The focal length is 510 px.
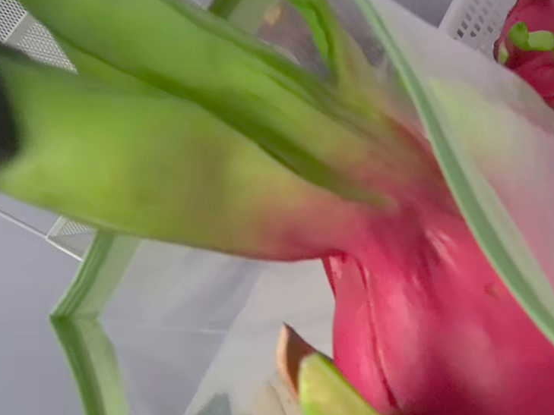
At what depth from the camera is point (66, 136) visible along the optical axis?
9.7 cm

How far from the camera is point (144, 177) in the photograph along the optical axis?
0.326 feet

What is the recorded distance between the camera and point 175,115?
0.10 metres

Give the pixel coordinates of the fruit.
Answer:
(449,309)

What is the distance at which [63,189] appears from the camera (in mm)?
98

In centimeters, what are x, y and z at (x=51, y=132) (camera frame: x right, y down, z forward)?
(-3.4, -1.0, 9.7)

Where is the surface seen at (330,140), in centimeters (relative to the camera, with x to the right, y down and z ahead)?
(1.2, -1.2, 10.7)

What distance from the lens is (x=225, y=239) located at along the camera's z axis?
108mm

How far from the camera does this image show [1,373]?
669 mm

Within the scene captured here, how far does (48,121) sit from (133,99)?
13 millimetres

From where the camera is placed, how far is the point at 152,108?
0.10 meters

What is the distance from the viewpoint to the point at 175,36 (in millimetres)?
106
